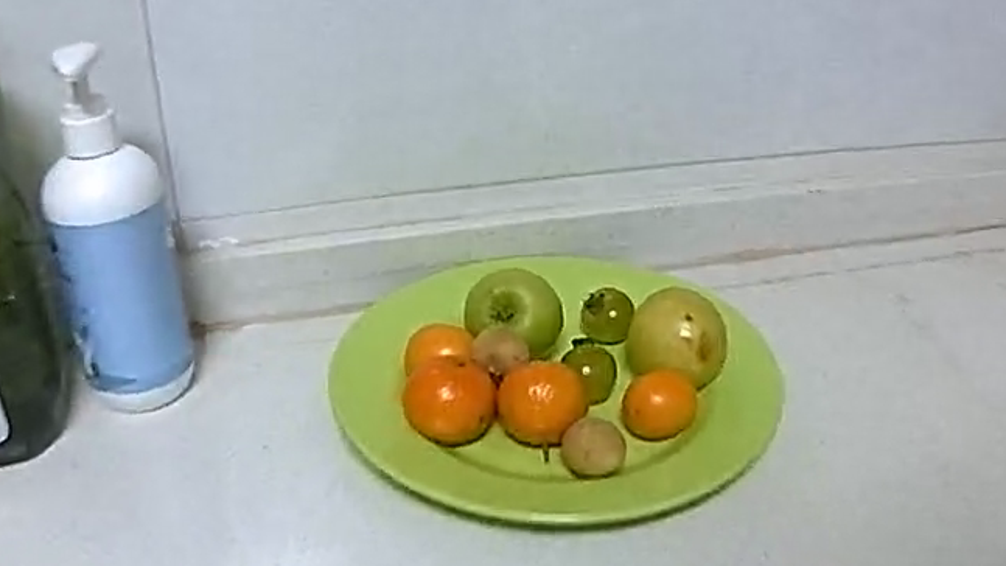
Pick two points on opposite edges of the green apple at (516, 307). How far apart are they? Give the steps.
Physical size ≈ 4.9 cm
Edge pixels: (470, 290), (561, 325)
Size in pixels = sqrt((561 - 470)^2 + (325 - 290)^2) = 97 px
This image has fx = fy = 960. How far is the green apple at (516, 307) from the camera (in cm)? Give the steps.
Depth = focal length * physical size / size in pixels = 960 * 4.9 / 97 = 48.5 cm
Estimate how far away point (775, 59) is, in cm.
53.7
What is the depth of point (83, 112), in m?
0.414
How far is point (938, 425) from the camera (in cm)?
42.6
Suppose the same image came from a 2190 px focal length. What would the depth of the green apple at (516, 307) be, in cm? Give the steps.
Depth = focal length * physical size / size in pixels = 2190 * 4.9 / 97 = 110.6 cm
